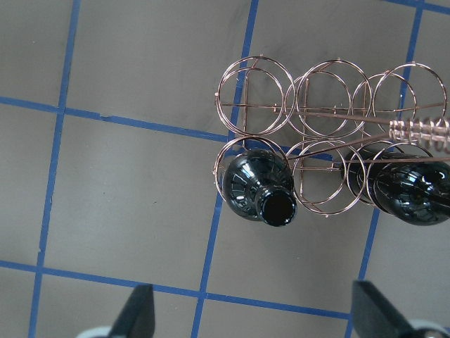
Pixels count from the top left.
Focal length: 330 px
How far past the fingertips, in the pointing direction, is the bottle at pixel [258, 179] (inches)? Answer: Roughly 5.5 in ahead of the tips.
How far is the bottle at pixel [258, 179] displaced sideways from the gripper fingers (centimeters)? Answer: Maybe 1.6 cm right.
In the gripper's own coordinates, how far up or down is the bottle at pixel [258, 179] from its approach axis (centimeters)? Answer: It's 3.6 cm up.
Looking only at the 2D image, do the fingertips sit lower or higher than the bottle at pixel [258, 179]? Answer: The fingertips are lower in the 2D image.
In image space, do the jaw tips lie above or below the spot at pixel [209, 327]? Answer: In the frame, the jaw tips are above the spot at pixel [209, 327].
